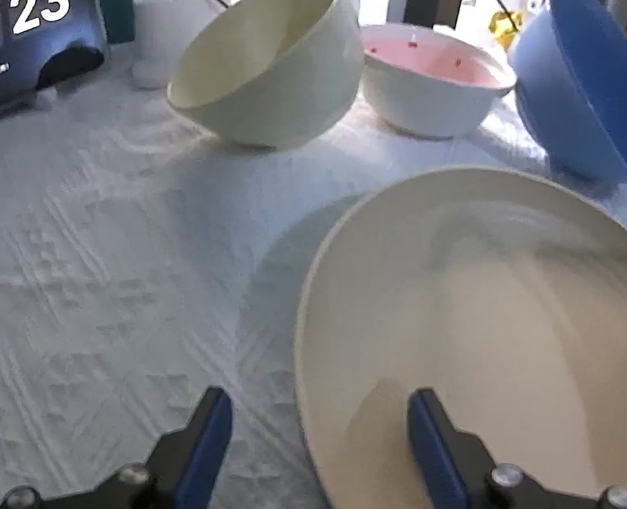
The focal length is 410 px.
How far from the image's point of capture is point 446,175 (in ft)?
0.564

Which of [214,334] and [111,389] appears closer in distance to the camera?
[111,389]

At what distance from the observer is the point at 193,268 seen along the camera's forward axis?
0.176 metres

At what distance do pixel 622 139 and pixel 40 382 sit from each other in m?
0.414

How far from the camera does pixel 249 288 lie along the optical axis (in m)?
0.171

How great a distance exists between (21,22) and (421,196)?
36.6cm

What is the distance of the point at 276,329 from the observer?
159 mm

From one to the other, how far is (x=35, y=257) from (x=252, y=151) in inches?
5.51

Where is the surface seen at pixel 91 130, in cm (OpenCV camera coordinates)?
(-16.0, -9.3, 25.2)

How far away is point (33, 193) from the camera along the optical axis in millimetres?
204

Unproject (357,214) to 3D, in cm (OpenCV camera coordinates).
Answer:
(1.6, -1.5, 14.9)

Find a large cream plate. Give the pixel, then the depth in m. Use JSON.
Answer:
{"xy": [504, 333], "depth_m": 0.153}

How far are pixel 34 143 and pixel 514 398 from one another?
0.335 metres

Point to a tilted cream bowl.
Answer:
(267,64)

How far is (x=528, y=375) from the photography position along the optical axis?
141 mm

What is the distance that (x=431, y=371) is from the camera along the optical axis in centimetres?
13.9

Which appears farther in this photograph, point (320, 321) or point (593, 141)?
point (593, 141)

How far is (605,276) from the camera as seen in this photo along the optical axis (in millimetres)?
164

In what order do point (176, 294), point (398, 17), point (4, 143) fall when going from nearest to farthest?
point (176, 294)
point (4, 143)
point (398, 17)
